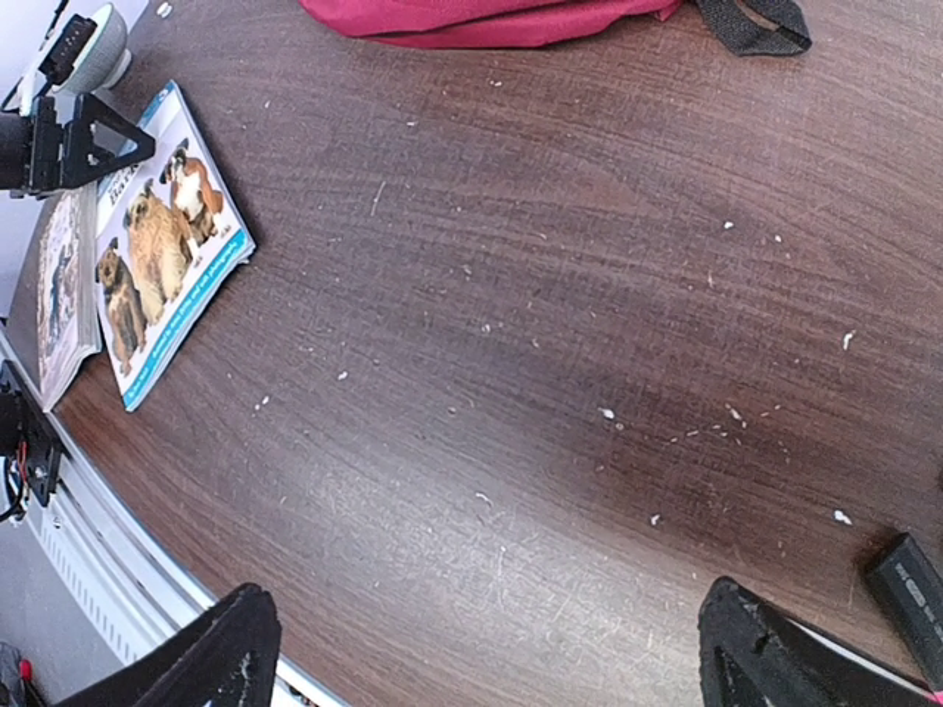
> If the robot kept only the right half of the image, would the book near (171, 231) still be visible?
a: yes
b: no
b
> I want to add a text label beside the book on its side facing the gripper. Should it go to the right or left of the book?
a: right
b: left
a
